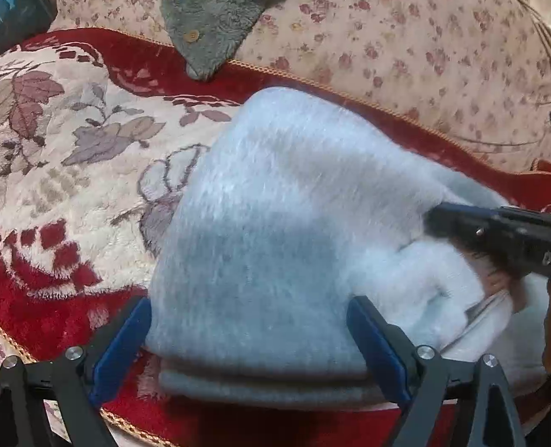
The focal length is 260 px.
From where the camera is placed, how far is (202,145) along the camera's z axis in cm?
25.2

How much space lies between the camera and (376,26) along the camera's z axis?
358mm

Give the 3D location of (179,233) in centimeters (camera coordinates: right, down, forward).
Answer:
(-4.2, 0.5, 10.9)

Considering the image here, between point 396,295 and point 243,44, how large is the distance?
45.3 centimetres

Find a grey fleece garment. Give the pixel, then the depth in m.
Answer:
(210,6), 0.325 m

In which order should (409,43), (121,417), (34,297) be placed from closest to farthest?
(121,417)
(34,297)
(409,43)

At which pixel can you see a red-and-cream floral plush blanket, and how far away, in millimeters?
(42,179), 196 millimeters

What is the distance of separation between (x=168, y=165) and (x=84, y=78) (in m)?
0.27

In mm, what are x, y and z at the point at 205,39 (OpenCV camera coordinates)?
(-113, -323, 354)

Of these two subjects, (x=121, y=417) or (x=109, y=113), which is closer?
(x=121, y=417)

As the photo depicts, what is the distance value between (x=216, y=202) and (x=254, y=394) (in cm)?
8.7

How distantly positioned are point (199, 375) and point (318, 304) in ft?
0.20

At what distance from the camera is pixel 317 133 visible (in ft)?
0.49

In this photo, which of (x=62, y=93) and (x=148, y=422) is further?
(x=62, y=93)

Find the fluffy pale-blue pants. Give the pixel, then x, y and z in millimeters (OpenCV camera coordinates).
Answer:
[277, 237], at (1, 6, 117)

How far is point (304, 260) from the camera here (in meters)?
0.12

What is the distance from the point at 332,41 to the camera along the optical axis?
1.228 ft

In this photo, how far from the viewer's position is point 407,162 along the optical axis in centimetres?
14.9

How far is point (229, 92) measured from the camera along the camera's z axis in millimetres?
392

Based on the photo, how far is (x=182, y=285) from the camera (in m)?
0.10
